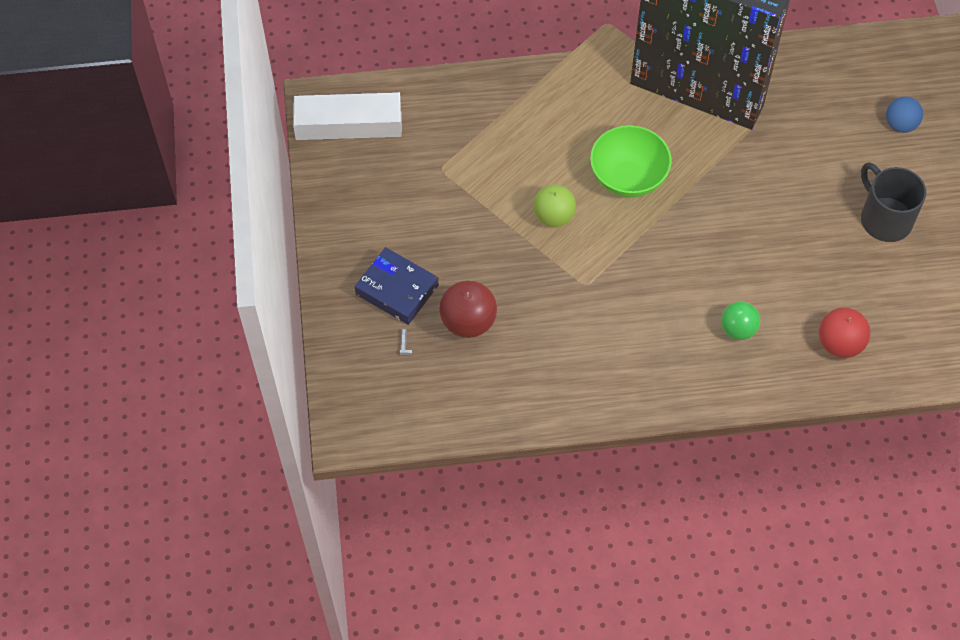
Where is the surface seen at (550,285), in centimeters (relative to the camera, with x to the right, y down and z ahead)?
(10.6, -5.2, 247.1)

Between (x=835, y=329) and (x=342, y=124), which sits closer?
(x=835, y=329)

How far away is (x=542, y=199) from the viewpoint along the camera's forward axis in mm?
2478

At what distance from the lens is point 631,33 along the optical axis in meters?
3.87

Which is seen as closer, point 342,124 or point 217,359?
point 342,124

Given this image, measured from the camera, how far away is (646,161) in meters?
2.57

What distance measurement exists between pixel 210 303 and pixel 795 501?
1296 millimetres

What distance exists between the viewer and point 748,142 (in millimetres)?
2591

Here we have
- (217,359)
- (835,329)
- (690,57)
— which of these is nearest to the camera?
(835,329)

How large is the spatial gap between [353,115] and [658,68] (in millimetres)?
482

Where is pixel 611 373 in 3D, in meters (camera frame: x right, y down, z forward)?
(0.192, 0.078, 2.401)

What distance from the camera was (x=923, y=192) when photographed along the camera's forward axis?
245.1 cm

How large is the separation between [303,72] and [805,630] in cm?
169.2

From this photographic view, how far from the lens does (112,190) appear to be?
11.721ft

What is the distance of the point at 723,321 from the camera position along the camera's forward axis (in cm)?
239.9

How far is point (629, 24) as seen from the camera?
12.747ft

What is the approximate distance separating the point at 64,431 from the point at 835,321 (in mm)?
1727
